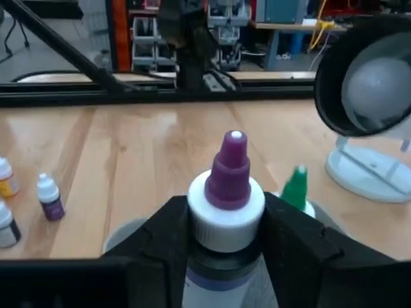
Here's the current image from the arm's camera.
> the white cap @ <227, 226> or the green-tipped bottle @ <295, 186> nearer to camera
The white cap, it seems.
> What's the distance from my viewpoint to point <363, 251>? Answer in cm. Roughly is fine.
6 cm.
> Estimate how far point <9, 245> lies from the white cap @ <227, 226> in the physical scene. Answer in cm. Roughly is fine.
approx 23 cm
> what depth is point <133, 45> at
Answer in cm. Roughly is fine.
That's 200 cm.
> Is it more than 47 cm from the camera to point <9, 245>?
nope
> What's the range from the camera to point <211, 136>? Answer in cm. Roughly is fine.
The depth is 42 cm.
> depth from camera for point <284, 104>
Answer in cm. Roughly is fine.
Close to 54 cm.
